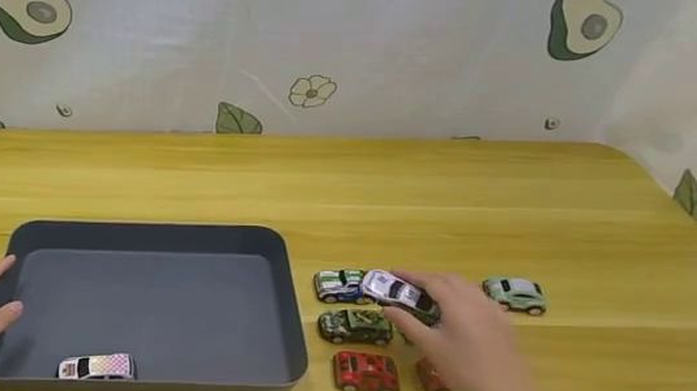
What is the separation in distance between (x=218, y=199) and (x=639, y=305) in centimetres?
41.5

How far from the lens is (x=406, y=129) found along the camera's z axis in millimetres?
836

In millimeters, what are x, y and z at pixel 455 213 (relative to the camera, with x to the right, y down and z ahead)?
(112, 21, 742)

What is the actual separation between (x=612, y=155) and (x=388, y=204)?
33.3 cm

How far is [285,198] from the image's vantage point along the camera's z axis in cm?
68.8

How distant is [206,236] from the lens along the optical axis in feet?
2.039

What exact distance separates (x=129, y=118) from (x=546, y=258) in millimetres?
495

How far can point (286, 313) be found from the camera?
58.4 centimetres

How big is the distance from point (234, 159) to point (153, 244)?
0.563 feet

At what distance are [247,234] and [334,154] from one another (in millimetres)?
187

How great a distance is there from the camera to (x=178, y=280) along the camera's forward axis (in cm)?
57.8

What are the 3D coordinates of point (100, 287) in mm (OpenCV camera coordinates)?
(-230, 99, 548)

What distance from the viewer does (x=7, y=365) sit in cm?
46.9

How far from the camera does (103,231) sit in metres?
0.587

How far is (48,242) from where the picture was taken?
56.0 cm

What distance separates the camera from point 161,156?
0.699 meters

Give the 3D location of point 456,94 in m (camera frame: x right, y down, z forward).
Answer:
(0.127, -0.139, 0.808)
